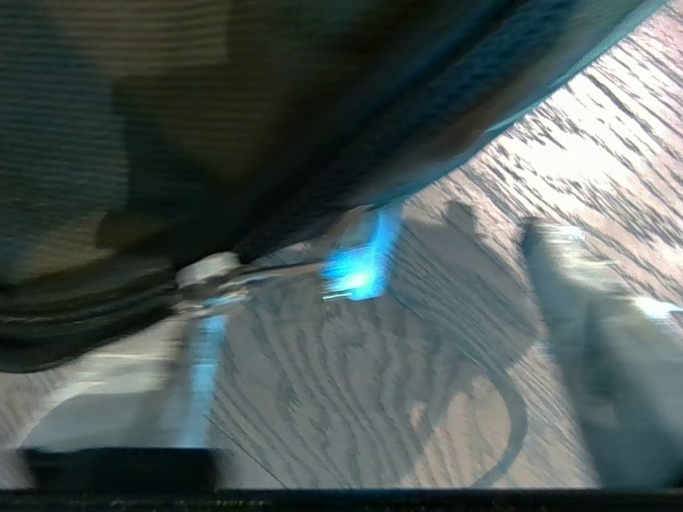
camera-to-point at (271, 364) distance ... 23.5 cm.
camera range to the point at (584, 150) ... 19.0 cm.
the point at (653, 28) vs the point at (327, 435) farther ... The point at (327, 435).
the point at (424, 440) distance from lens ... 22.7 cm.
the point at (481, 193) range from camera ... 20.1 cm.
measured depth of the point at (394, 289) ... 21.4 cm.
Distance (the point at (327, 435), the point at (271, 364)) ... 4.7 cm.
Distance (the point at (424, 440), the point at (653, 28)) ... 20.4 cm.
